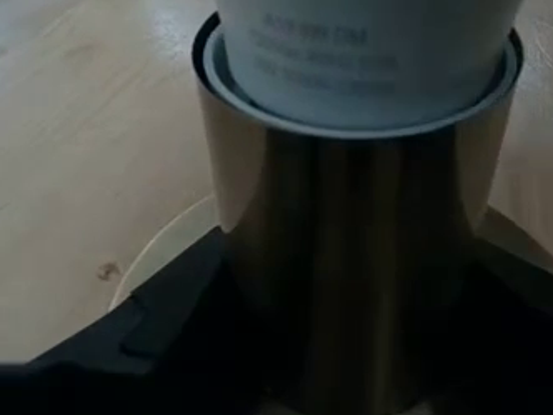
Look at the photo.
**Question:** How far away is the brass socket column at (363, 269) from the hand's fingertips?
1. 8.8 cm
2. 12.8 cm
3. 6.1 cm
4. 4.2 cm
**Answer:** 4. 4.2 cm

